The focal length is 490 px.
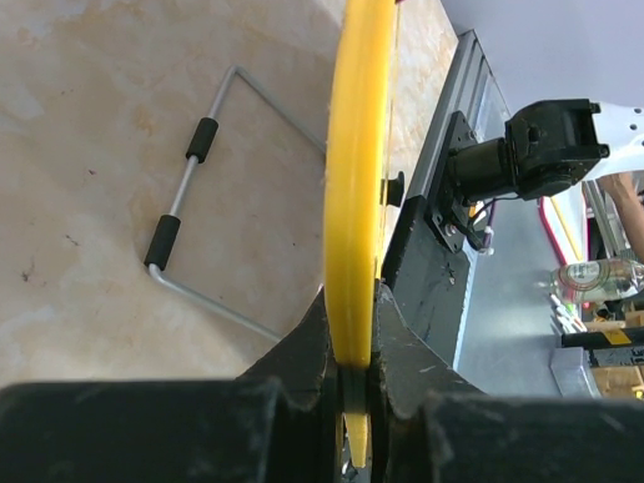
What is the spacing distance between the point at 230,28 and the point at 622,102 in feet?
2.324

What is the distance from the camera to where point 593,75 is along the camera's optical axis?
72.9 cm

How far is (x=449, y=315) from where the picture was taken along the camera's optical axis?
0.474m

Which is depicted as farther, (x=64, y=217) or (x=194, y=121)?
(x=194, y=121)

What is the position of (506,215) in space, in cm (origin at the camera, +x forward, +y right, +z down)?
(69.5, 26.9, -3.8)

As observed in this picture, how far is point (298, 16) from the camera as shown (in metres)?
0.374

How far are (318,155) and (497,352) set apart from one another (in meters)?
0.353

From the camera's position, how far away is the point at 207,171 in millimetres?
277

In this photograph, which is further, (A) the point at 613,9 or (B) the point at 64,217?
(A) the point at 613,9

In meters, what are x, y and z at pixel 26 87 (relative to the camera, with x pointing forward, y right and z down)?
(0.209, -0.123, -0.064)

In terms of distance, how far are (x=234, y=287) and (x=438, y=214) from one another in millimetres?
276

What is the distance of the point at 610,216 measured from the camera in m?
1.237

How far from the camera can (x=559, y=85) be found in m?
0.758

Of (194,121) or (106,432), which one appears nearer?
(106,432)

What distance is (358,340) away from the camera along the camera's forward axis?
0.081 m

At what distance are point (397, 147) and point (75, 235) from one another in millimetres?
320

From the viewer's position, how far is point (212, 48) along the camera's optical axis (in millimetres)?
297

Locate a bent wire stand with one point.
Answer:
[164, 241]
